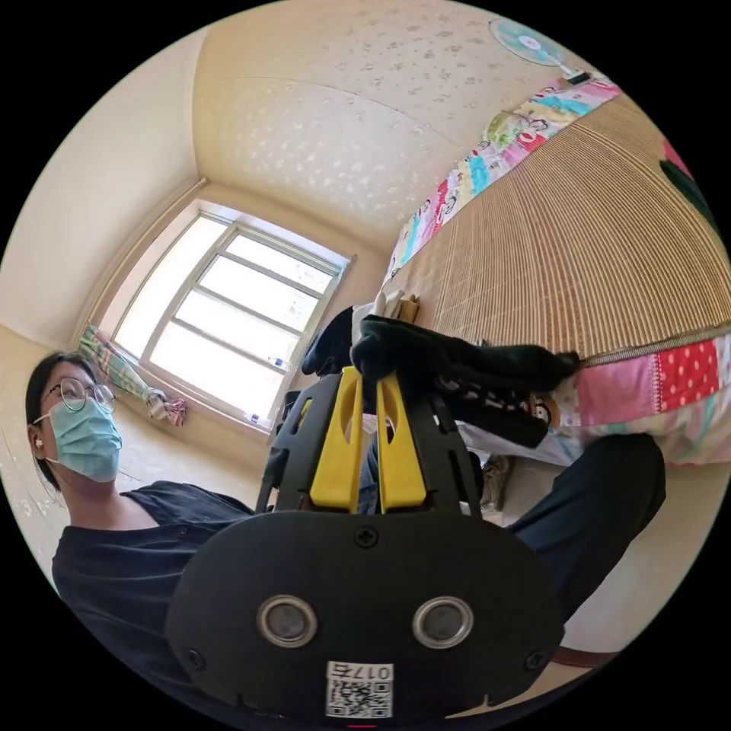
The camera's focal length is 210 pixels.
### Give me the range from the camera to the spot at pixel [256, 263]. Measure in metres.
I'd estimate 1.953 metres.

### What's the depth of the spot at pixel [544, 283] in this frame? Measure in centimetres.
Estimated at 30.6 centimetres.

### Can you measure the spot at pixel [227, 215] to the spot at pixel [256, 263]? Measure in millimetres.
approx 792 millimetres

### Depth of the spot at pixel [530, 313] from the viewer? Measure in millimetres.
Somewhere near 328 millimetres.

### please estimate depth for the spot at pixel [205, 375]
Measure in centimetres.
162.5 centimetres from the camera.

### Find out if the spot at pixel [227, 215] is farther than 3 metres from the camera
nope

